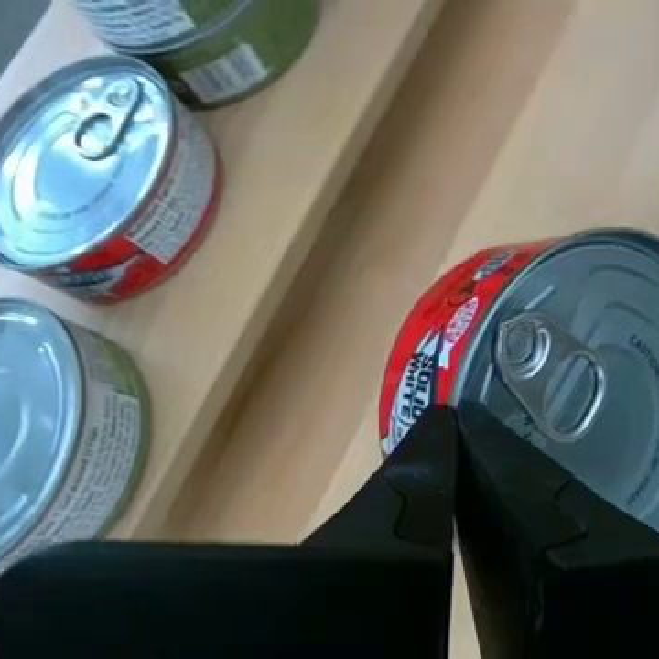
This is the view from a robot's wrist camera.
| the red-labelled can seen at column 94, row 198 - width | 77 millimetres |
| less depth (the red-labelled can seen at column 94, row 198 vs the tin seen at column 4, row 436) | the tin |
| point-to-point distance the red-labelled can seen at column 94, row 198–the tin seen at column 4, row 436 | 80 millimetres |
